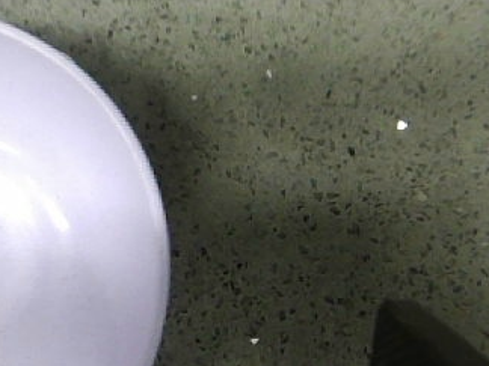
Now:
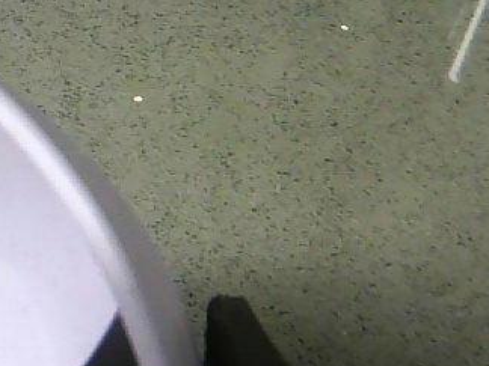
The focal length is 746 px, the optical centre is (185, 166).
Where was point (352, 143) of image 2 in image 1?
[453, 234]
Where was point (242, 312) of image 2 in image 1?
on the gripper
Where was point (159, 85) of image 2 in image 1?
hidden
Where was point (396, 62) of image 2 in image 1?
out of view
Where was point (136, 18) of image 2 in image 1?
out of view
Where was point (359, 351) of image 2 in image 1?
out of view
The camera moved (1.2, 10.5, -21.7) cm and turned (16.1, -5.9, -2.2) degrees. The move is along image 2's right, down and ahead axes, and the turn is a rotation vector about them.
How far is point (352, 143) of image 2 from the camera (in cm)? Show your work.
In image 1: (453, 234)
Lens distortion: small
With the camera's turn undone = (453, 234) rotated by (-16.1, 5.9, 2.2) degrees = (560, 479)
Shift in y = 479 - 143 = 336 px
Pixels from centre = 479 - 166 = 313 px
Depth = (focal length * move down - pixels from centre * move ahead) / shift = (746 * 10.5 - 313 * (-21.7)) / 336 = (7833 - (-6792.1)) / 336 = 14625.1 / 336 = 43.5 cm
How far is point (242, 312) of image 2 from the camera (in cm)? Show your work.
In image 1: it moves with the camera, so can't triangulate
Estimated depth ~ 11.3 cm
